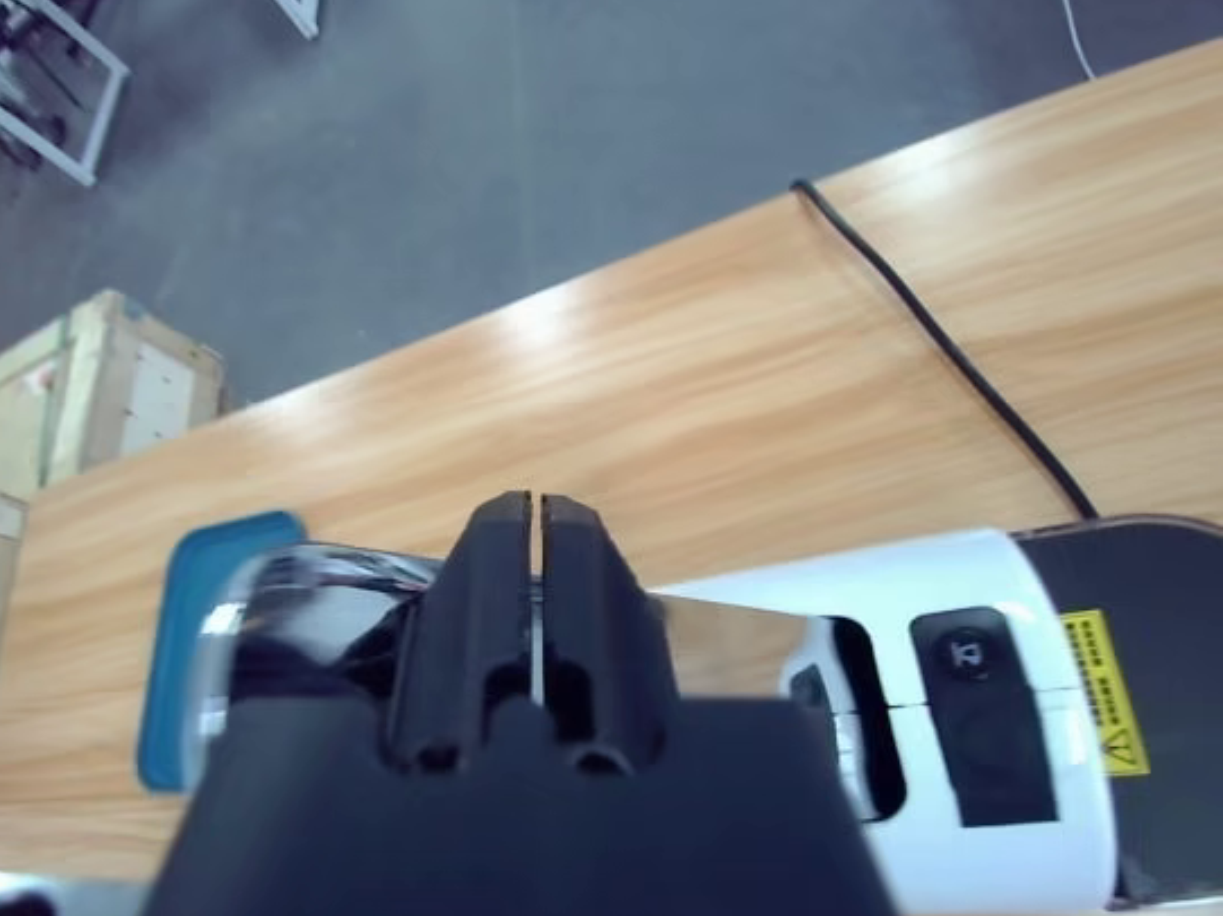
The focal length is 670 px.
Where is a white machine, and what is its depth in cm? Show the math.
Location: (934, 657)
Edges: (858, 550), (925, 912)
Apparent span = √((925 − 858)² + (912 − 550)²) = 368 px
Actual span ≈ 9.3 cm
Distance from the camera = focal length × actual span ÷ apparent span = 670 × 9.3 ÷ 368 = 16.9 cm
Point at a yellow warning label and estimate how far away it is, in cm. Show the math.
Location: (1124, 754)
Edges: (1082, 611), (1130, 774)
Apparent span = √((1130 − 1082)² + (774 − 611)²) = 170 px
Actual span ≈ 4.4 cm
Distance from the camera = focal length × actual span ÷ apparent span = 670 × 4.4 ÷ 170 = 17.3 cm
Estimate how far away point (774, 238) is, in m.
0.454
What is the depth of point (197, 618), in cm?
60.2
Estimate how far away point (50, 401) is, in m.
1.280
